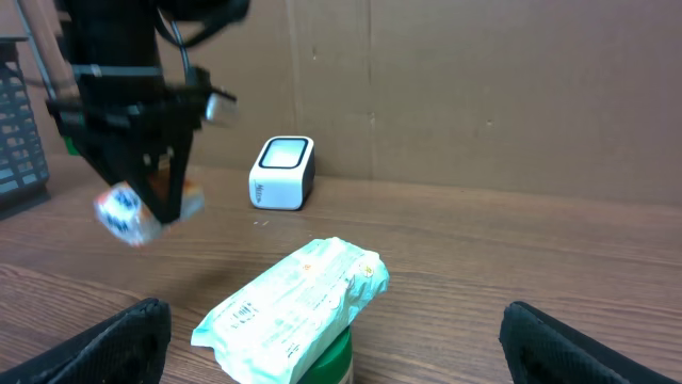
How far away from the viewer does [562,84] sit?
0.495 m

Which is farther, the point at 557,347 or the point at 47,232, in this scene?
the point at 47,232

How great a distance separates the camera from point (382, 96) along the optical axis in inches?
23.36

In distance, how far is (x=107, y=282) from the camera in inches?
16.34

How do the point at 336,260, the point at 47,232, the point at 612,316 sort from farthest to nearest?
1. the point at 47,232
2. the point at 612,316
3. the point at 336,260

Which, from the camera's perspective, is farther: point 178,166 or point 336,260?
point 178,166

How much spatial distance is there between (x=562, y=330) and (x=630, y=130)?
568 millimetres

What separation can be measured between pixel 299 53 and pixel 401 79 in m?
0.187

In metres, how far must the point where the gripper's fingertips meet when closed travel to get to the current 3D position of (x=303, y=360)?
0.092

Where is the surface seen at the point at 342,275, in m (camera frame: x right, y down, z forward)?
(0.003, 0.053, 0.213)

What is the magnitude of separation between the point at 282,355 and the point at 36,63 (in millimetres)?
1154

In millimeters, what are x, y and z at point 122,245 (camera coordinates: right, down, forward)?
(-306, 79, 486)

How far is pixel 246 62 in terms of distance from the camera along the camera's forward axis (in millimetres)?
657

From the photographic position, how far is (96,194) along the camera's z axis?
66.1 cm

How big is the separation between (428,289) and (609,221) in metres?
0.307

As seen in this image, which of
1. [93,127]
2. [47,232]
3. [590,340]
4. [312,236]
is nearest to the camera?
[590,340]

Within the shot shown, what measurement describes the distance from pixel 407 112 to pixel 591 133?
274 millimetres

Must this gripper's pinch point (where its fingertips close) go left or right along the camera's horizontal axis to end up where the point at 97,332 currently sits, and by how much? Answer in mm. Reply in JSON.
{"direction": "left", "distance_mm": 49}

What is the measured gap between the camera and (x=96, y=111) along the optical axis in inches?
9.44

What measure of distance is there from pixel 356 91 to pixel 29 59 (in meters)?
0.914

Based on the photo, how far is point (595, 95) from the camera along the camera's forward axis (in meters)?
0.486

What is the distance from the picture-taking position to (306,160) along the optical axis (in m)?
0.566

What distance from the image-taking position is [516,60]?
50.3cm

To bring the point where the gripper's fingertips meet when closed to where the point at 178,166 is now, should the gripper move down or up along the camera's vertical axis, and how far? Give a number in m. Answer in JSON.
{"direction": "up", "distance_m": 0.053}

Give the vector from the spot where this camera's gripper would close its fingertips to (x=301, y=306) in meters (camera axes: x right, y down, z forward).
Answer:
(-0.020, 0.030, 0.099)

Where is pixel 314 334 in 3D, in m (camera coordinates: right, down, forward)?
(-0.012, 0.075, 0.179)
